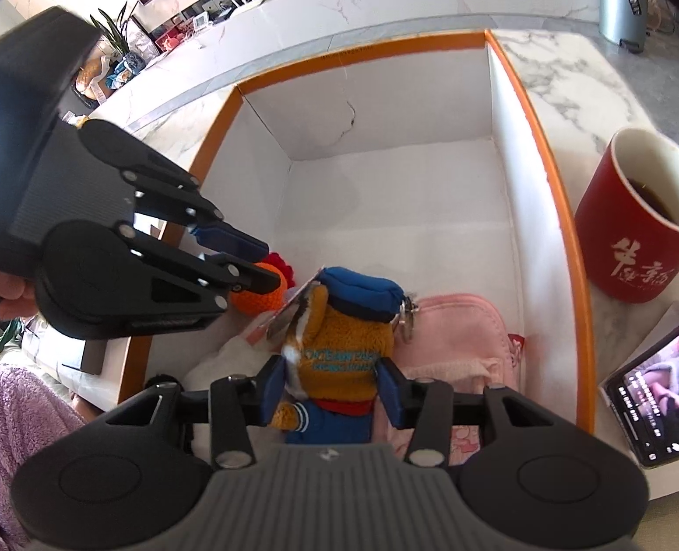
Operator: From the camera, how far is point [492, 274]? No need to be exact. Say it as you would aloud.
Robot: Twenty-one centimetres.
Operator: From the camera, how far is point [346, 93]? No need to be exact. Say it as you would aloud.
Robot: Twenty-four centimetres.
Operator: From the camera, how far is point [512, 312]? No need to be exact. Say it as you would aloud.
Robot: Twenty centimetres.
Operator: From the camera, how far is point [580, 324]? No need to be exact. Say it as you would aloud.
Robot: Nine centimetres.
